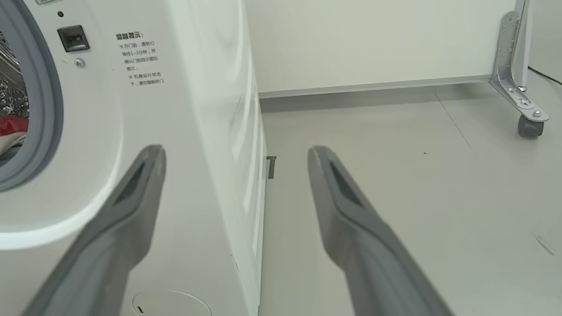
| Distance (the spot at x=70, y=79, the spot at x=464, y=230) (meters) | 0.642 |
| Distance (the spot at x=534, y=82, the spot at x=152, y=7) (meters) | 1.079 |
| Distance (the spot at x=122, y=198, the spot at x=200, y=266) (meters) | 0.357 |
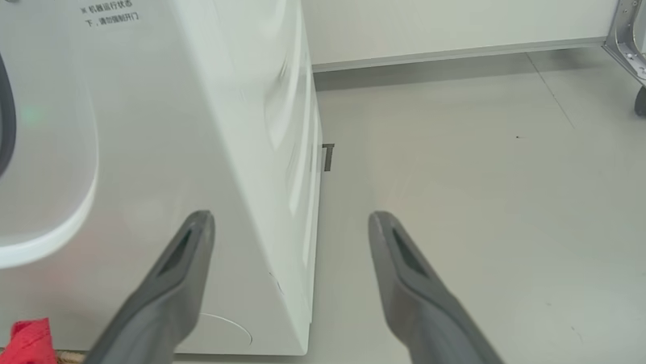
| Distance (the spot at x=239, y=303, the spot at x=460, y=329) (meters) | 0.315 |
| Distance (the spot at x=404, y=23, the spot at x=541, y=205) (meters) | 0.411 |
| Distance (the spot at x=254, y=204, the spot at x=414, y=26) (meters) | 0.642 |
